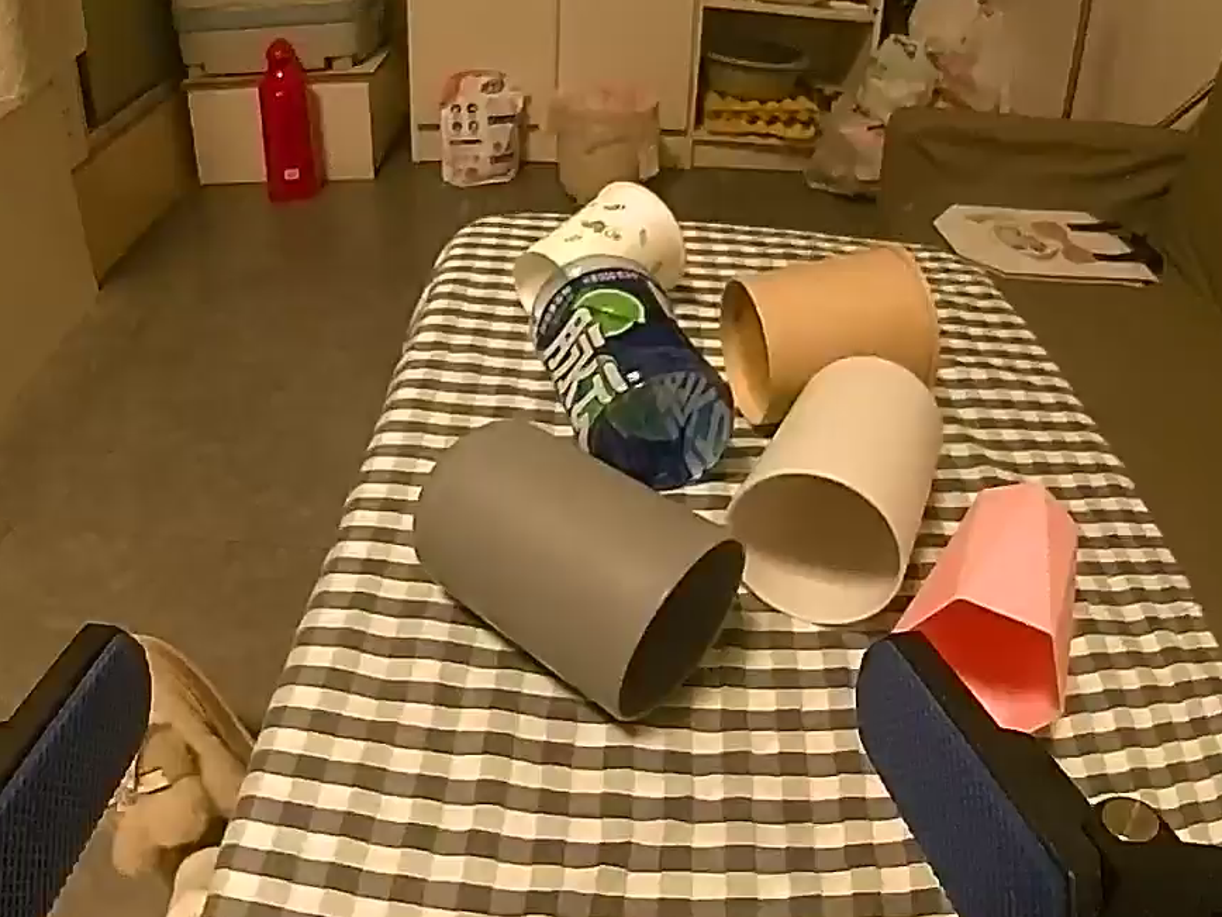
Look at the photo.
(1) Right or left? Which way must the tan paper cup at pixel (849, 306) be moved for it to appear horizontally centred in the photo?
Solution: left
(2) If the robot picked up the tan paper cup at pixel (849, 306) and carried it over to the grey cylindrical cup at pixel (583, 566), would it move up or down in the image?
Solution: down
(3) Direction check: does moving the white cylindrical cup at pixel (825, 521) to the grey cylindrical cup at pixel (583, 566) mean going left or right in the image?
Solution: left
